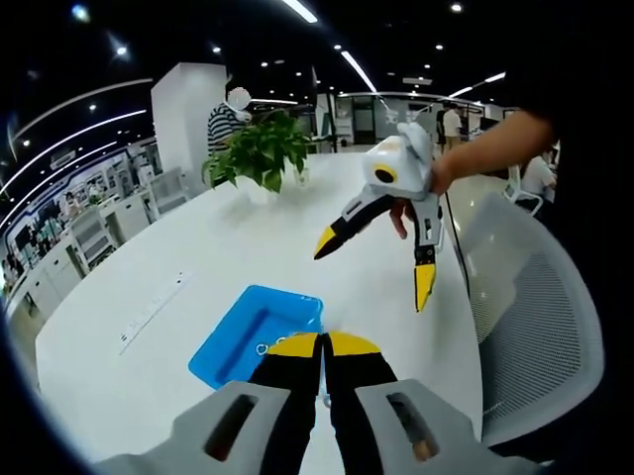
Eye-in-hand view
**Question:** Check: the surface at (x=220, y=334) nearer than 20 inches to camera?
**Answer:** yes

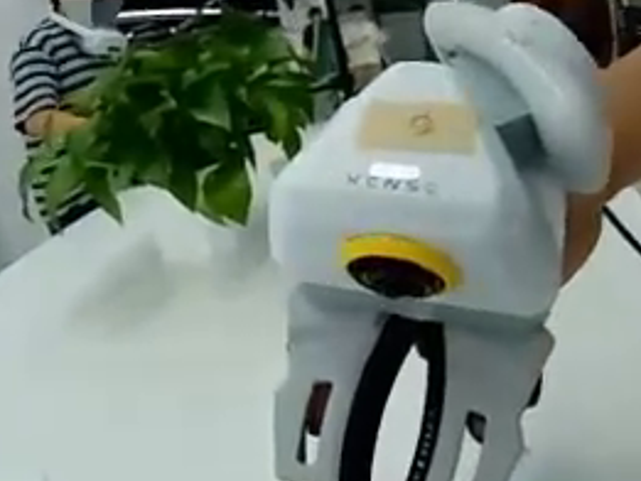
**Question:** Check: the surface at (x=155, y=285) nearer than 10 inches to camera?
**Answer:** no

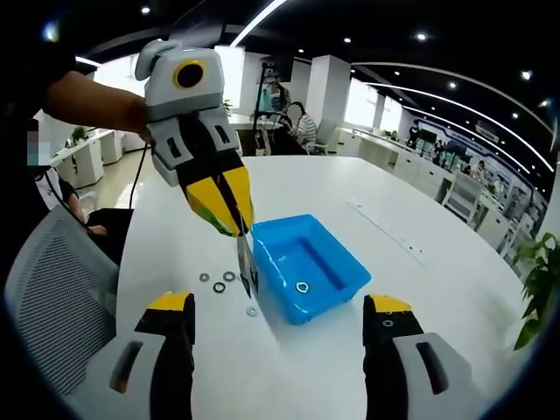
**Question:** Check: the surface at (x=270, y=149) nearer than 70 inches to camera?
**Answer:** no

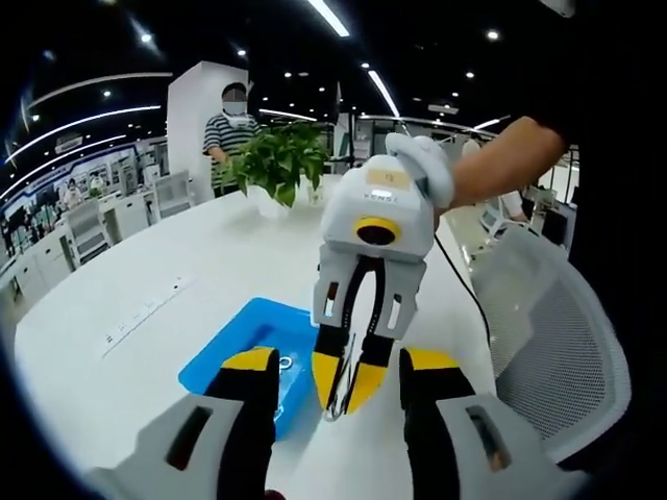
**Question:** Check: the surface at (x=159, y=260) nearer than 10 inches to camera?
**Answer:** no

